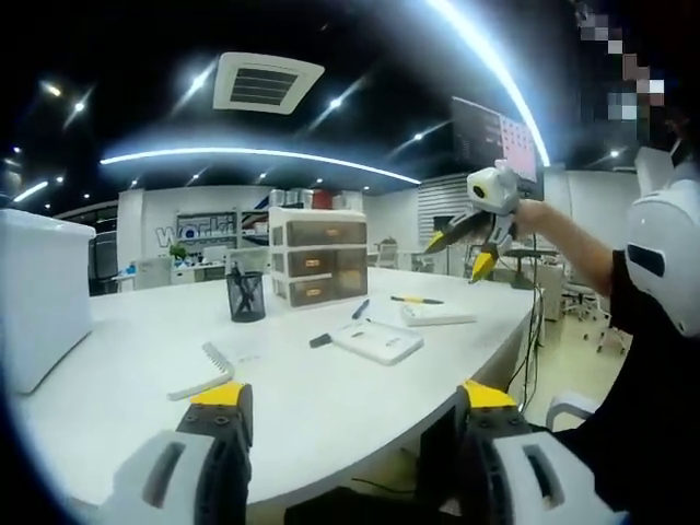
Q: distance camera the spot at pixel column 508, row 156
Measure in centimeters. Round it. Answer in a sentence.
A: From the viewpoint of this photo, the spot at pixel column 508, row 156 is 84 centimeters away.
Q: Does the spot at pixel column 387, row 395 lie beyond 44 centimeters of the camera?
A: no
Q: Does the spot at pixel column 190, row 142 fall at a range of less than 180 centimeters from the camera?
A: no
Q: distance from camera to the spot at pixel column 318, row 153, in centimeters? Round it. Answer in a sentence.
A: The spot at pixel column 318, row 153 appears at a camera distance of 387 centimeters.
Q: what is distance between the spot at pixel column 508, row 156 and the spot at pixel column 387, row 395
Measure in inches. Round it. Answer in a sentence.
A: The spot at pixel column 387, row 395 lies at a distance from the spot at pixel column 508, row 156 of about 47 inches.
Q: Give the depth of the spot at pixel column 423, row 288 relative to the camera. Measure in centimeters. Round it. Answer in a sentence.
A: The camera is separated from the spot at pixel column 423, row 288 by 75 centimeters.
